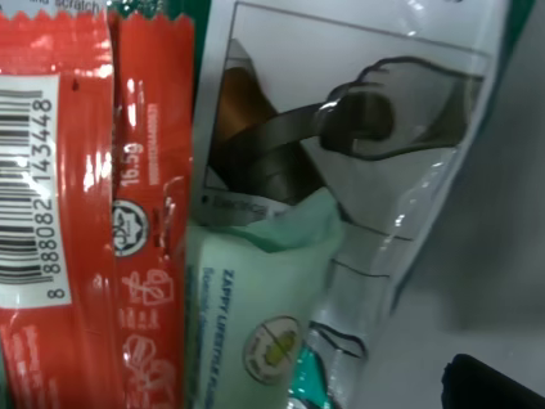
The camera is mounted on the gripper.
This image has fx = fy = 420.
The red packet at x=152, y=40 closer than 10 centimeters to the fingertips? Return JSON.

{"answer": true}

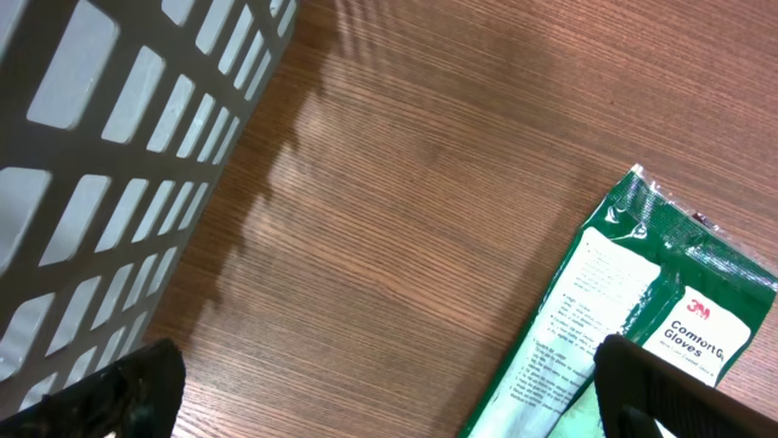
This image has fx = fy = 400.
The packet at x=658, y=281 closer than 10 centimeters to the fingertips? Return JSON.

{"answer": false}

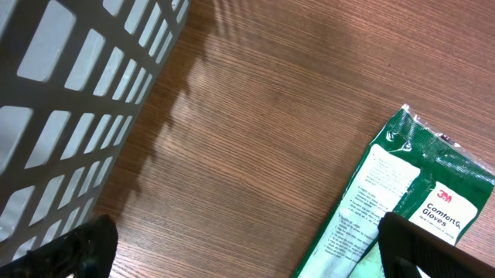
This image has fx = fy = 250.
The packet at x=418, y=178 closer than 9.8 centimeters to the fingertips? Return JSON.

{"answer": false}

